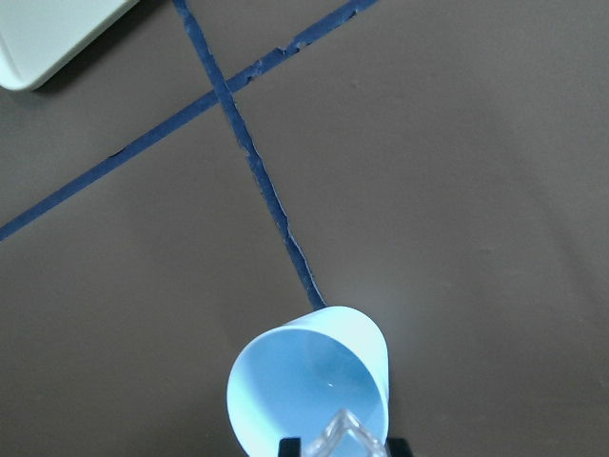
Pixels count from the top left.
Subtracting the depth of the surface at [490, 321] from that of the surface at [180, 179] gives five centimetres.
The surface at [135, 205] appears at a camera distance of thirty-two centimetres.
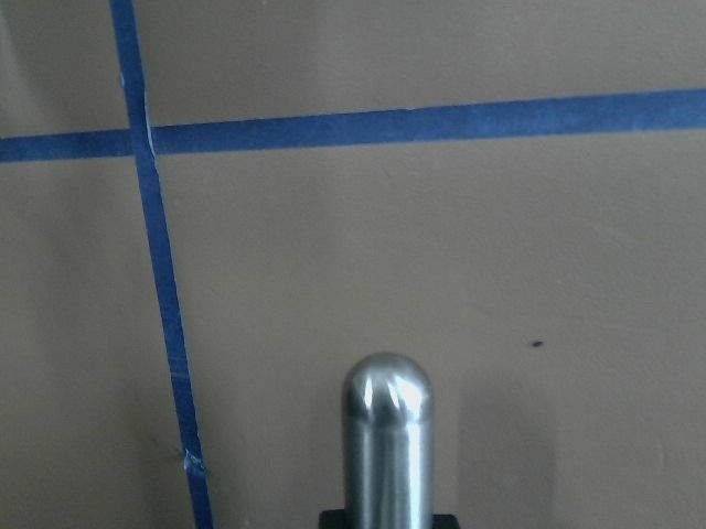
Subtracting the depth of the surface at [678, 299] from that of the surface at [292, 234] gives three centimetres.
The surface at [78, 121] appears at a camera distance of nineteen centimetres.
